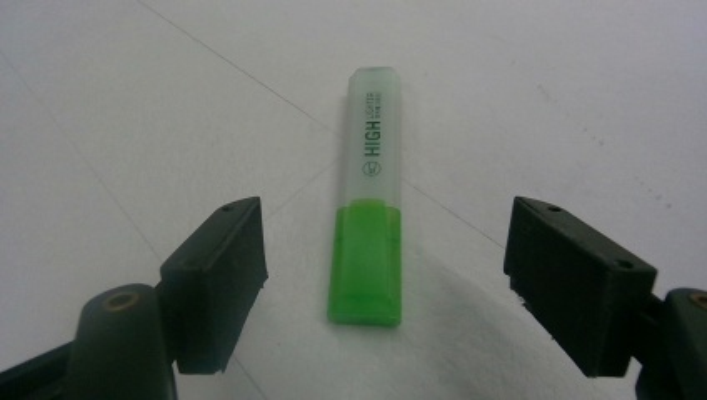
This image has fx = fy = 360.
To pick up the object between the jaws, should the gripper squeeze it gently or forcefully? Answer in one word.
Gently
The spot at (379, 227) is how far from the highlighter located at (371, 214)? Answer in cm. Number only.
0.6
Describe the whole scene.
A highlighter with a bright green cap and a pale, translucent body lies on a whitish surface. The two dark jaws of a gripper are open on either side of it. Nothing else is on the surface apart from some thin lines and faint marks.
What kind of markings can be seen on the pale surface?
The surface has thin dark straight lines running across it, along with some faint dark specks.
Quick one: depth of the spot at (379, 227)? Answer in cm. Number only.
12.6
